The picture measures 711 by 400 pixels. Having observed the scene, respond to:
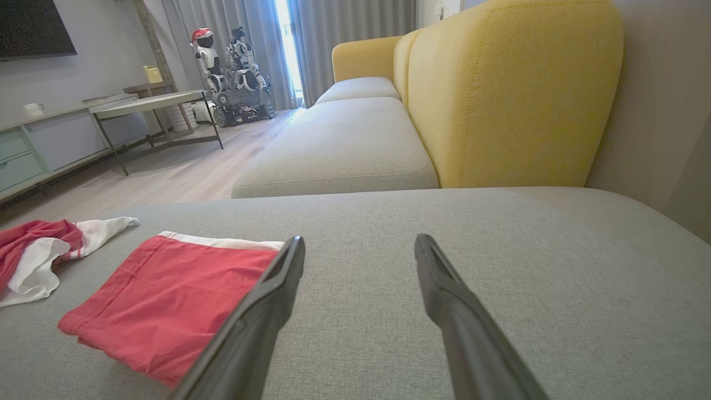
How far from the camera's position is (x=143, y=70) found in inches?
111.20

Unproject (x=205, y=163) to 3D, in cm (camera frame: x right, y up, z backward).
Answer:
(-113.1, 45.0, -204.3)

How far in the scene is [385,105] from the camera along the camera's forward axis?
51.28 inches

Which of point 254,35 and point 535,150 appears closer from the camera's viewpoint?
point 535,150

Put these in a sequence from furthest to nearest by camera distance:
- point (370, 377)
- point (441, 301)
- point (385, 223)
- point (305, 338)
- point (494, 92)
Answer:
point (494, 92), point (385, 223), point (305, 338), point (370, 377), point (441, 301)

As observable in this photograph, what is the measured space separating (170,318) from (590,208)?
1.838 feet

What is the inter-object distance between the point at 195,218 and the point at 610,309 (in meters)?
0.587

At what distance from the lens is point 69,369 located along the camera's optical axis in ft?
0.846

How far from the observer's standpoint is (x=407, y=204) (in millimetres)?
447

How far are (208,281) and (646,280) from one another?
455 millimetres

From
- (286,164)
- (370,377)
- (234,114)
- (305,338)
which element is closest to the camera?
(370,377)

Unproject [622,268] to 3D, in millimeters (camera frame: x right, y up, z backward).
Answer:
(295, -50, -291)

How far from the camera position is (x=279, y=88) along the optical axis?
3.578 m

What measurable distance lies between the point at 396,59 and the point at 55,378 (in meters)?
2.555

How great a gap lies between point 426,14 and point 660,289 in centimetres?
300.7

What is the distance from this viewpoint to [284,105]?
3.683 meters

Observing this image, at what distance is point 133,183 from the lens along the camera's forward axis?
1.832 metres

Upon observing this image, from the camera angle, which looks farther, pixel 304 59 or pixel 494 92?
pixel 304 59

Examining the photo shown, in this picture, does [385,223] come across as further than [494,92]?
No

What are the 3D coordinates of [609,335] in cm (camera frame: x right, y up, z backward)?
(22.1, -9.8, -23.0)

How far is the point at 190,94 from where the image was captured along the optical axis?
6.800 feet

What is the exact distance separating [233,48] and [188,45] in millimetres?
724

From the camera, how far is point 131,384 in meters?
0.241
